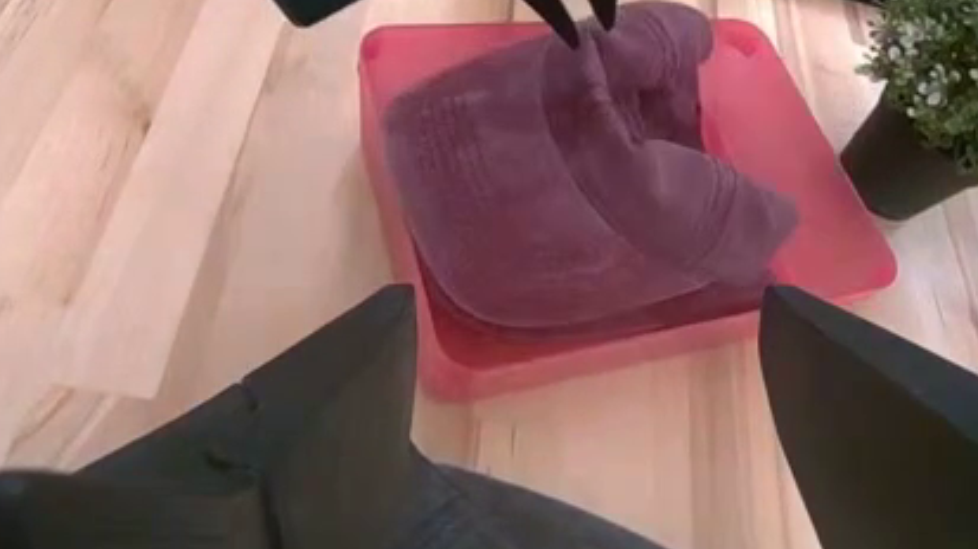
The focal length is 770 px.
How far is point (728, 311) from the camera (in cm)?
38.1
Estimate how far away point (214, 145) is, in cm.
40.3
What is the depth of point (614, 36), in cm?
36.9
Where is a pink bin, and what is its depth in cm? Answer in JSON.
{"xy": [832, 261], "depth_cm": 39.9}
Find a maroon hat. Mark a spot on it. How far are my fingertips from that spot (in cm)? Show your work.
Where the fingertips would meet: pixel (599, 320), depth ~ 10.9 cm
Maroon hat: pixel (581, 216), depth ~ 34.3 cm
Ahead = object depth - fingertip depth = 34.3 - 10.9 = 23.4 cm
Right of the fingertips ~ 1.5 cm
Down from the fingertips ~ -0.6 cm
Total distance = sqrt(ahead**2 + right**2 + down**2) = sqrt(23.4**2 + 1.5**2 + (-0.6)**2) = 23.5 cm
